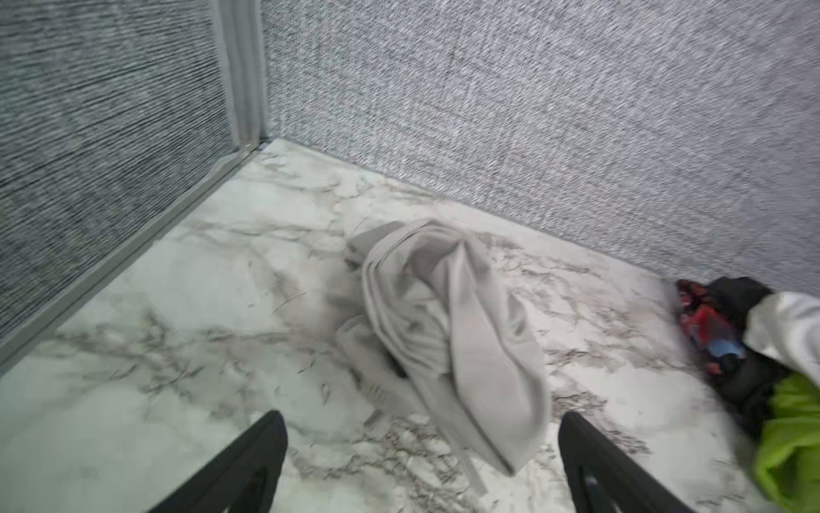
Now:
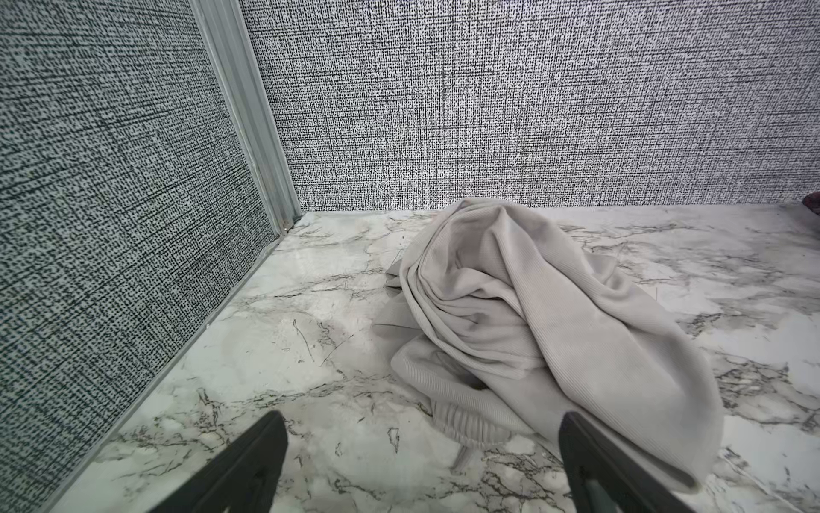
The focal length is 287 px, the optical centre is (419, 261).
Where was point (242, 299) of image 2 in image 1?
[196, 221]
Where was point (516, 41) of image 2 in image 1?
[527, 57]
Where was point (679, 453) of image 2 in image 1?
[512, 453]
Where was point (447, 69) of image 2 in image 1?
[457, 53]
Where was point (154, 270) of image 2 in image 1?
[96, 162]
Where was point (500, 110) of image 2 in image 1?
[492, 115]
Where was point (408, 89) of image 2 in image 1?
[415, 55]
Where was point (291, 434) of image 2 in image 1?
[235, 369]
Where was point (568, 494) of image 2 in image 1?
[442, 456]
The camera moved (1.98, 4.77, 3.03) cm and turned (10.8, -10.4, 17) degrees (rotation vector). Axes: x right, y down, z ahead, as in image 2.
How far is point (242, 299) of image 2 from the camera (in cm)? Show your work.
In image 1: (196, 221)
Lens distortion: small
With the camera's turn undone = (196, 221) rotated by (-10.8, 10.4, -17) degrees = (273, 329)
Shift in x = 273 - 242 = 31 px
Pixels from centre = 273 - 419 = -146 px
Depth = (focal length * move right - pixels from centre * move ahead) / shift = (287 * 1.98 - (-146) * 3.03) / 31 = (568.26 - (-442.38)) / 31 = 1010.64 / 31 = 32.6 cm
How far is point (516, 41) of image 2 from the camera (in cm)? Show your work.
In image 1: (527, 57)
Lens distortion: small, but non-square pixels can throw off triangulation
Depth: about 39.7 cm
